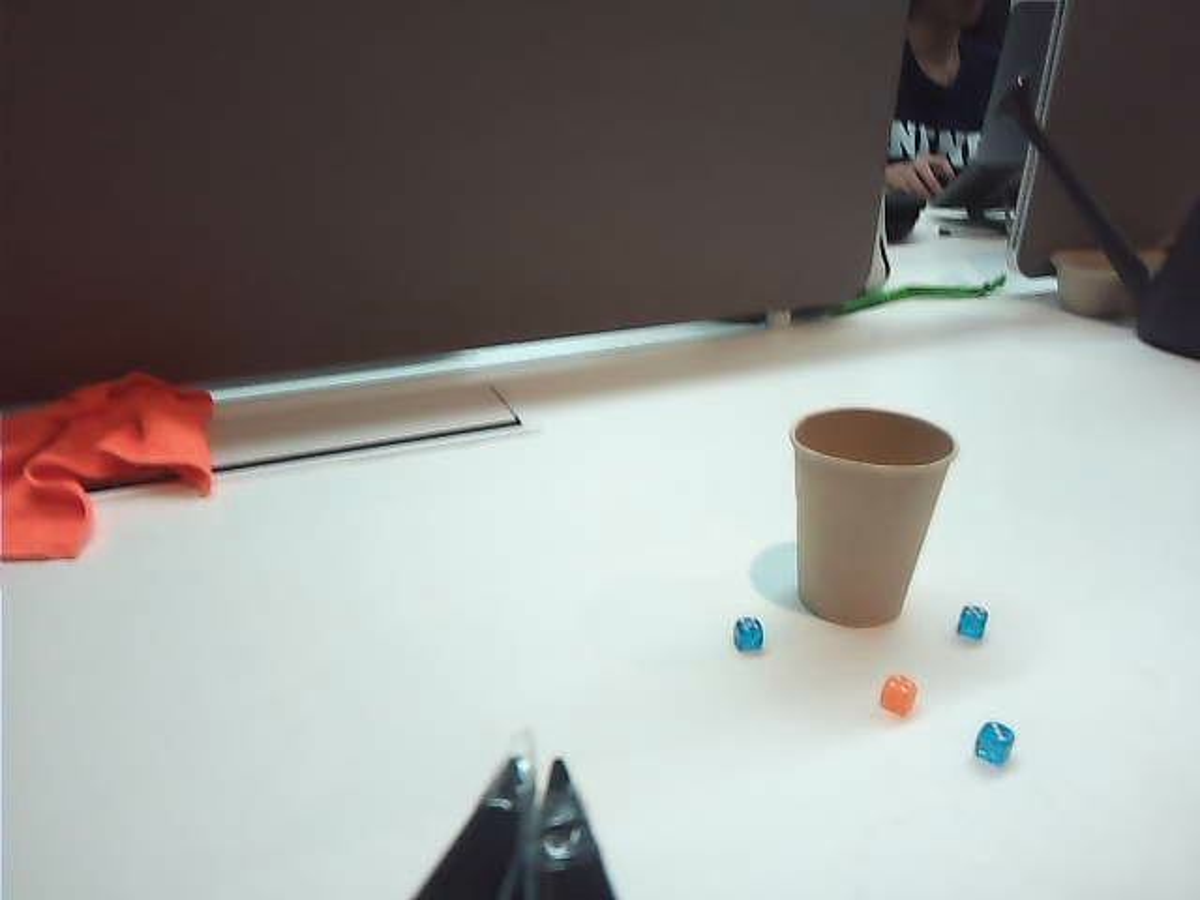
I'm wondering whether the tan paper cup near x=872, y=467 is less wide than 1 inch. No
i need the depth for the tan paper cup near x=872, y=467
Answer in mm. 376 millimeters from the camera.
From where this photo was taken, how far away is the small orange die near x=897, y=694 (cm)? 36.3 centimeters or so.
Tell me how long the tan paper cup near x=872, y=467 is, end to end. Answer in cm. 10.9 centimeters or so.
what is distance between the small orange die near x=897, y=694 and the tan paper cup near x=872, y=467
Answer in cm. That's roughly 9.7 centimeters.
